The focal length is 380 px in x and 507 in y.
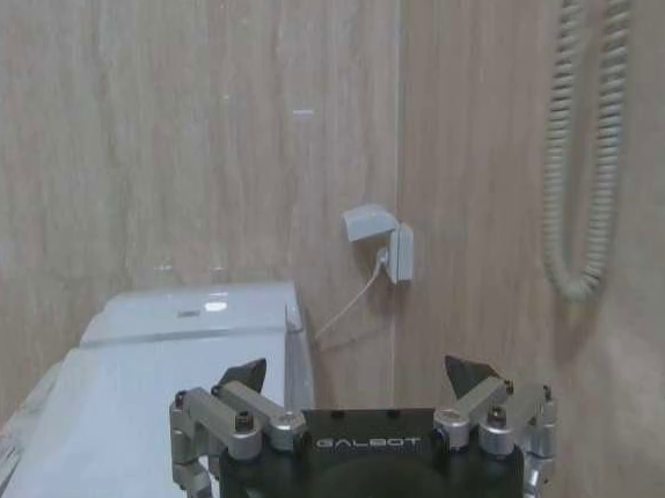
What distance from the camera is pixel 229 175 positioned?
3.101ft

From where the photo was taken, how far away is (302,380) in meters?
0.783

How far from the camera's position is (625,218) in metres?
0.319

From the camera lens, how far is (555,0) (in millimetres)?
401

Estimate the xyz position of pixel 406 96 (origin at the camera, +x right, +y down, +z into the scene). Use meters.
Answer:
(0.177, -0.275, 0.905)

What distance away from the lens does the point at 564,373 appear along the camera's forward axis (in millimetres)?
391

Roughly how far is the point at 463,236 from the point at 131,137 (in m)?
0.780

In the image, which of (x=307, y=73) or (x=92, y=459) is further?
(x=307, y=73)

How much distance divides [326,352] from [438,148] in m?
0.519

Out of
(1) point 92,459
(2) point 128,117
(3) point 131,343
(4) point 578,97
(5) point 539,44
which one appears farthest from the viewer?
(2) point 128,117

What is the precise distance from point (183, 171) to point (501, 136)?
732mm

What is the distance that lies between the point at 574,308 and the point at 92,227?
100.8 cm

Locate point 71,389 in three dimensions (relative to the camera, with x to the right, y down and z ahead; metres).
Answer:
(-0.423, 0.171, 0.612)

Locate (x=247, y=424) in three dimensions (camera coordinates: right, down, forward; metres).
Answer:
(-0.032, 0.050, 0.142)

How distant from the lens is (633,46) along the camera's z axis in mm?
311

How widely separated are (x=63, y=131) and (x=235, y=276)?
0.471 m

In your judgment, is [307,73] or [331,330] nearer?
[307,73]

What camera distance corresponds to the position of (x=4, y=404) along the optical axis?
96.2cm

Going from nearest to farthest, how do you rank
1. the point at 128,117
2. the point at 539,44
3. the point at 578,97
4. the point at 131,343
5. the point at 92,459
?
the point at 578,97, the point at 539,44, the point at 92,459, the point at 131,343, the point at 128,117

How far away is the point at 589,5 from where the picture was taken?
13.35 inches

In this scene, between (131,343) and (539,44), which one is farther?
(131,343)

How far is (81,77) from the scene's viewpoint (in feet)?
2.907

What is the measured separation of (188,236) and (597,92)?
34.33 inches
